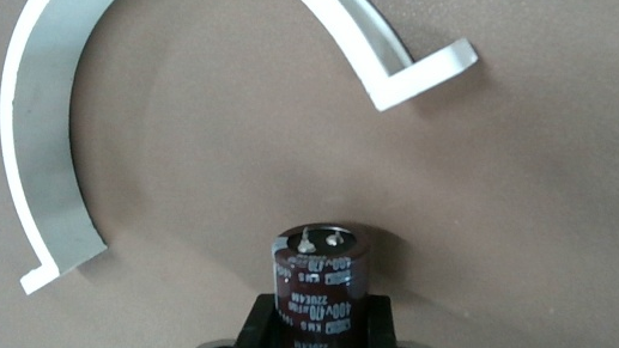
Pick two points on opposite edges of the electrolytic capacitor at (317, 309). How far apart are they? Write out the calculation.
Physical size ≈ 2.7 cm
Opposite edges: (275, 309), (365, 309)
Size in pixels = 365 − 275 = 90 px
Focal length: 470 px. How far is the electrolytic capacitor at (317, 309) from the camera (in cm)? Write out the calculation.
Depth = focal length × physical size / size in pixels = 470 × 2.7 / 90 = 14.1 cm
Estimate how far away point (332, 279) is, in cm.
13.3
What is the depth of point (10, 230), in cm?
22.2
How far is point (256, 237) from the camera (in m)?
0.18
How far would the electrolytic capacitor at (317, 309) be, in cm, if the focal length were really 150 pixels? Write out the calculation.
Depth = focal length × physical size / size in pixels = 150 × 2.7 / 90 = 4.5 cm
